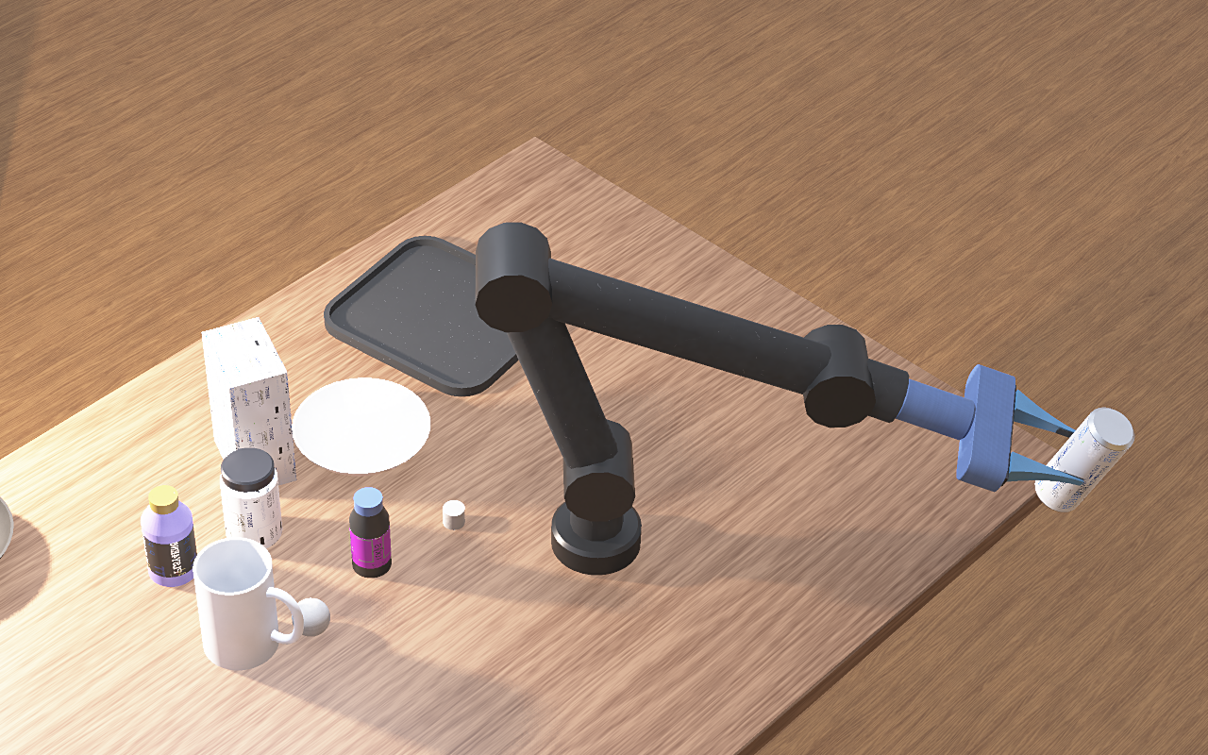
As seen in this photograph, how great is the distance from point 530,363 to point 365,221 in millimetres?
1763

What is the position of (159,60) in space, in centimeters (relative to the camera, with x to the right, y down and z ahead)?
(-82.5, -58.9, 436.5)

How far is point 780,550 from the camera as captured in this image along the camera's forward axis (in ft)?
8.33

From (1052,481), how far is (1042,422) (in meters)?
0.06

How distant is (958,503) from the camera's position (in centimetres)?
259.9

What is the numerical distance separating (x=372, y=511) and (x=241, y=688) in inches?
8.82

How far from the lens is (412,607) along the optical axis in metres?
2.46

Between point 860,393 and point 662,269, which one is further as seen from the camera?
point 662,269

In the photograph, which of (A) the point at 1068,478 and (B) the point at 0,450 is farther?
(B) the point at 0,450

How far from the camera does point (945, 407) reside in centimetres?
243.4

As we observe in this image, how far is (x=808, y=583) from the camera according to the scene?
2.50m

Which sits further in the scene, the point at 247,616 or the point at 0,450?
the point at 0,450

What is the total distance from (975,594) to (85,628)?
147.7cm

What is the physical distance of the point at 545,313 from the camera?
7.409 feet

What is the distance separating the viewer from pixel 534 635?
244.1 centimetres

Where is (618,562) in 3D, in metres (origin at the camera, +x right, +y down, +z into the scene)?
(0.016, 0.196, 2.495)

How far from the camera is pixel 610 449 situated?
7.942 feet
